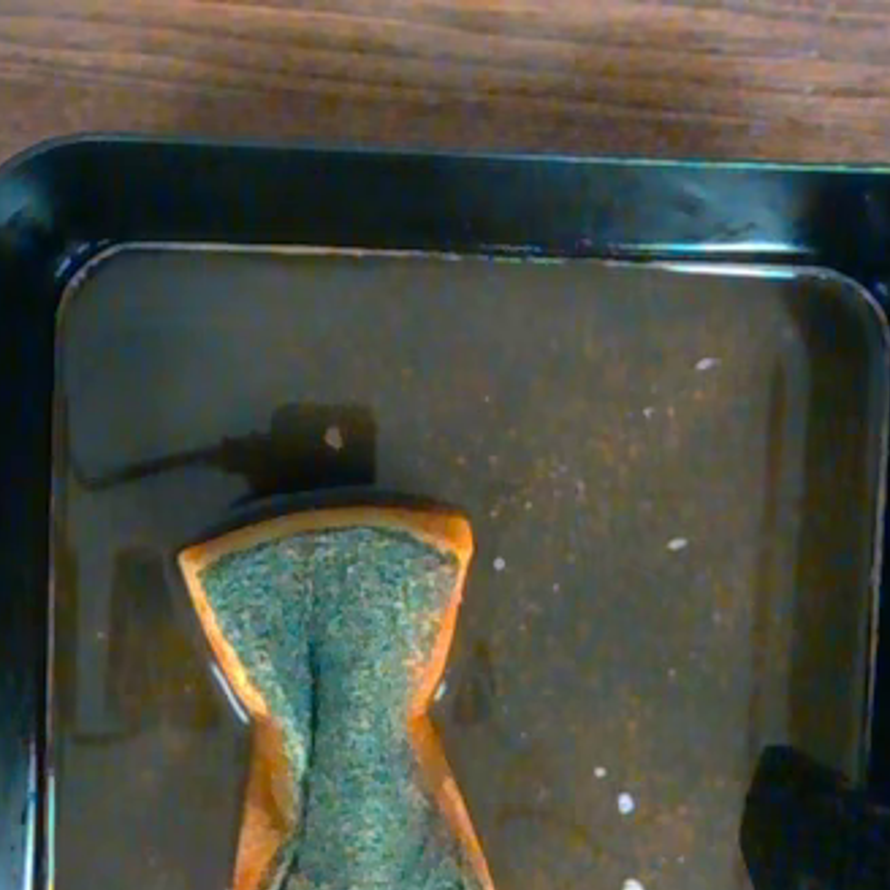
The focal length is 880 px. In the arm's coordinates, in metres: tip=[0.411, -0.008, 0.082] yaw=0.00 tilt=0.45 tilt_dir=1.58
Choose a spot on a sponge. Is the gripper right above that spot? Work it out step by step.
Sponge: at (324, 587)
Going straight down, the gripper lands at: (314, 683)
Error right in the image ≈ 0.001 m
Error up in the image ≈ 0.017 m
Image right, in the arm's axes = (cos(yaw), sin(yaw)) = (cos(0.00), sin(0.00)) = (1.000, 0.000)
Image up, in the arm's axes = (-sin(yaw), cos(yaw)) = (0.000, 1.000)
Move = error right × image right + error up × image up = 0.001 × (1.000, 0.000) + 0.017 × (0.000, 1.000) = (0.001, 0.017) m
Target = tip + move = (0.411, -0.008) + (0.001, 0.017) = (0.412, 0.009) m
Distance to move = √(0.001² + 0.017²) = 0.017 m
Lined up (within 0.02 m)? 0.017 < 0.02, so yes
